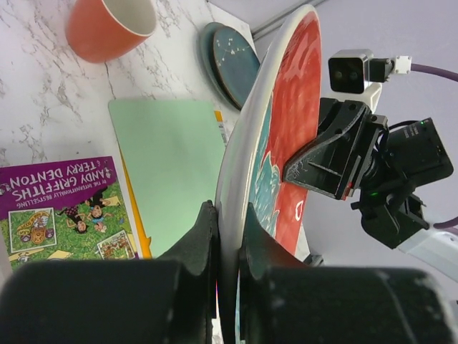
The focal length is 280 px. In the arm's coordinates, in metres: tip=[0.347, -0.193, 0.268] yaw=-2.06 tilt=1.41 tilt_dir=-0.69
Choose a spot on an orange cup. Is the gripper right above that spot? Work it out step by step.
Orange cup: pixel (110, 24)
Where the gripper would land: (55, 251)
Gap right in the picture ≈ -0.031 m (measured in the arm's xy plane; from this camera angle, the point appears right of the landing spot)
Gap up in the picture ≈ 0.237 m
Picture right, in the arm's axes = (cos(yaw), sin(yaw)) = (cos(-2.06), sin(-2.06)) = (-0.470, -0.883)
Picture up, in the arm's axes = (-sin(yaw), cos(yaw)) = (0.883, -0.470)
Move = gap right × picture right + gap up × picture up = -0.031 × (-0.470, -0.883) + 0.237 × (0.883, -0.470) = (0.224, -0.084) m
New position = tip + move = (0.347, -0.193) + (0.224, -0.084) = (0.571, -0.277) m
Length of the move = √(0.224² + (-0.084)²) = 0.239 m
Lined up (within 0.02 m)? 0.239 ≥ 0.02, so no
